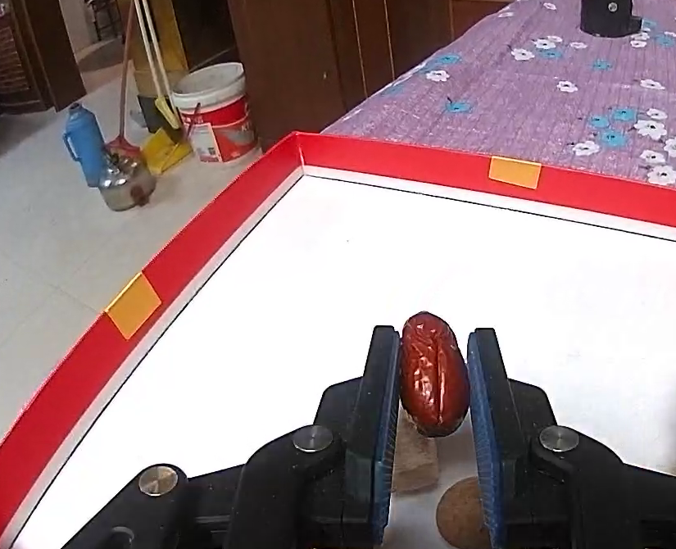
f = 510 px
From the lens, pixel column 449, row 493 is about 0.4ft away.
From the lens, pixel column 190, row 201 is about 6.0ft away.
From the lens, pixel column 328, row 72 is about 5.0ft away.
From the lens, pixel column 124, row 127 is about 7.1ft away.
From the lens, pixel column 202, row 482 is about 0.3ft away.
